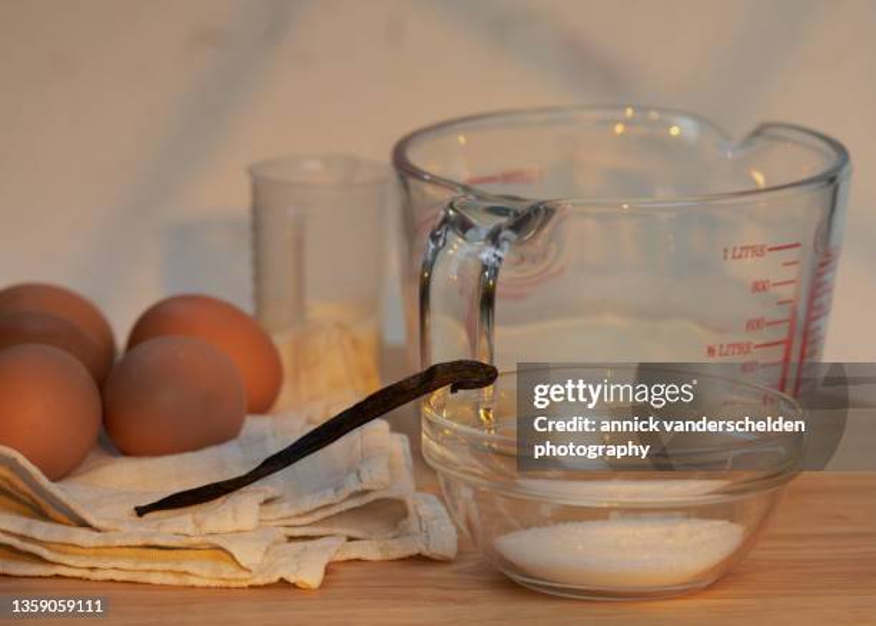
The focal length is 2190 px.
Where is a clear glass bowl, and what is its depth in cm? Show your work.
Pixel: (614, 500)
Endpoints: (443, 489), (777, 500)
Size in the image = √((777 - 443)² + (500 - 489)²) = 334 px
Actual size ≈ 10.2 cm
Distance from the camera = focal length · actual size / size in the image = 2190 · 10.2 / 334 = 66.9 cm
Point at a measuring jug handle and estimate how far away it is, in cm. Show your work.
Pixel: (467, 275)
Endpoints: (435, 361), (493, 202)
Size in the image = √((493 - 435)² + (361 - 202)²) = 169 px
Actual size ≈ 5.5 cm
Distance from the camera = focal length · actual size / size in the image = 2190 · 5.5 / 169 = 71.3 cm
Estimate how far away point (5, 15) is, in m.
1.112
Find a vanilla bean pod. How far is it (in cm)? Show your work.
Pixel: (338, 427)
Endpoints: (140, 516), (493, 367)
Size in the image = √((493 - 140)² + (516 - 367)²) = 383 px
Actual size ≈ 11.8 cm
Distance from the camera = focal length · actual size / size in the image = 2190 · 11.8 / 383 = 67.5 cm
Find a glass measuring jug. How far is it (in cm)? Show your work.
Pixel: (621, 239)
Endpoints: (407, 231), (836, 248)
Size in the image = √((836 - 407)² + (248 - 231)²) = 429 px
Actual size ≈ 15.9 cm
Distance from the camera = focal length · actual size / size in the image = 2190 · 15.9 / 429 = 81.2 cm
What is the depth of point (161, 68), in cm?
112.6
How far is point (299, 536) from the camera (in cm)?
72.2
